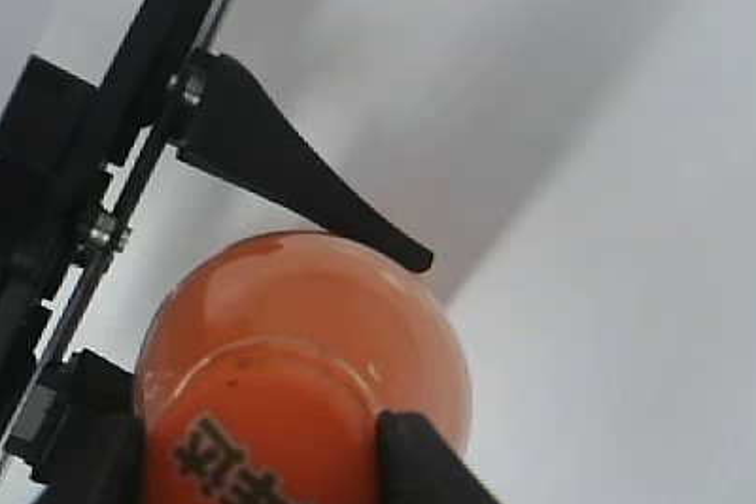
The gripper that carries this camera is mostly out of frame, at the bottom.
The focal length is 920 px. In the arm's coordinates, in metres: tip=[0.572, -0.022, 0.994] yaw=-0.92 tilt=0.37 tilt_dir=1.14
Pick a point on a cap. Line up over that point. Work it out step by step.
Cap: at (257, 497)
Spot straight below the gripper: (263, 488)
Gap right in the image ≈ 0.000 m
Gap up in the image ≈ 0.002 m
Image right, in the arm's axes = (cos(yaw), sin(yaw)) = (cos(-0.92), sin(-0.92)) = (0.606, -0.796)
Image up, in the arm's axes = (-sin(yaw), cos(yaw)) = (0.796, 0.606)
Move = gap right · image right + gap up · image up = 0.000 · (0.606, -0.796) + 0.002 · (0.796, 0.606) = (0.002, 0.001) m
New position = tip + move = (0.572, -0.022) + (0.002, 0.001) = (0.574, -0.021) m
Length of the move = √(0.002² + 0.001²) = 0.002 m
Lined up before the move (within 0.02 m)? 0.002 < 0.02, so yes
